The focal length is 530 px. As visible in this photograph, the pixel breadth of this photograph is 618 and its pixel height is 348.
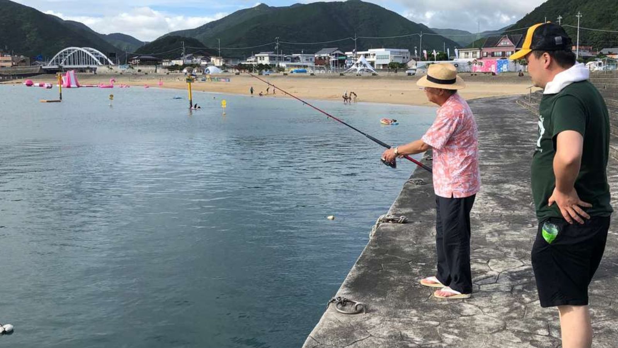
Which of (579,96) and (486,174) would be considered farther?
(486,174)

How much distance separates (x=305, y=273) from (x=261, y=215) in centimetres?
346

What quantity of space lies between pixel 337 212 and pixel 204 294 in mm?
4352

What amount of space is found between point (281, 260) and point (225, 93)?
67819 millimetres

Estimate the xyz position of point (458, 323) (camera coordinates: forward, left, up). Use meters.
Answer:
(4.01, -1.13, -1.13)

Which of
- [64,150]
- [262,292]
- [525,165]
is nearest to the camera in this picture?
[262,292]

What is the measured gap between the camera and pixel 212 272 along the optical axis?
7.46m

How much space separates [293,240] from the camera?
346 inches

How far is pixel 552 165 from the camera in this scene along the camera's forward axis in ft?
9.02

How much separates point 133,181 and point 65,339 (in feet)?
29.9

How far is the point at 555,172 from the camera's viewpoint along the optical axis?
2621 mm

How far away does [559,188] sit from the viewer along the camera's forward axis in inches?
104

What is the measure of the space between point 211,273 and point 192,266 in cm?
43

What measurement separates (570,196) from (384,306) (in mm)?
2054

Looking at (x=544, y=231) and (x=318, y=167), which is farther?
(x=318, y=167)

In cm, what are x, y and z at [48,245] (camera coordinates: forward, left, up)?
(885, 434, -119)

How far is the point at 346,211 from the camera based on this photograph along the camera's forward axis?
10.6m

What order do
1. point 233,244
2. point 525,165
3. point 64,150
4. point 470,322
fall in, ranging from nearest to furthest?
point 470,322 < point 233,244 < point 525,165 < point 64,150

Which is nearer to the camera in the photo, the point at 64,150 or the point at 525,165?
the point at 525,165

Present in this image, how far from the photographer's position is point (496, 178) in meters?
9.49

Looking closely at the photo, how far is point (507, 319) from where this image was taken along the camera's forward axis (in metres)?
4.04

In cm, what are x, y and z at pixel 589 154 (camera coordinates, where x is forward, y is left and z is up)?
(265, -140, 10)

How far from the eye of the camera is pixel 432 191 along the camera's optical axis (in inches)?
346
